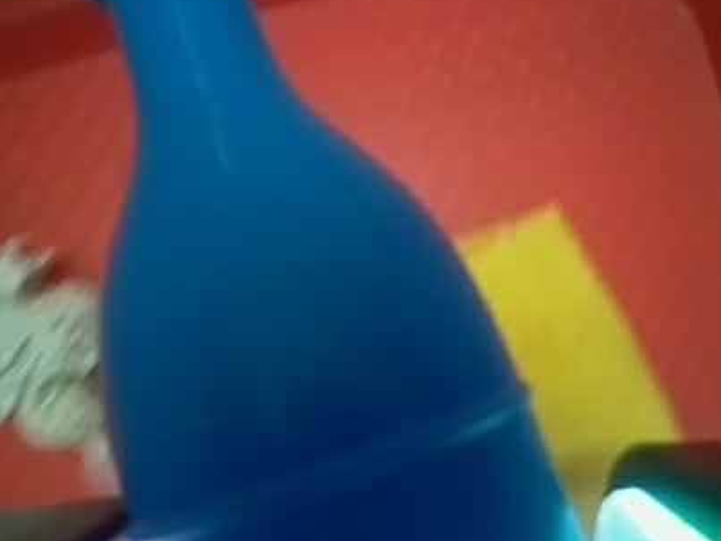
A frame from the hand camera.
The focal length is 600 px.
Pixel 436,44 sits 7 inches from the camera.
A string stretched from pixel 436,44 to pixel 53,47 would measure 4 inches.
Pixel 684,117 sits 7 inches from the camera.
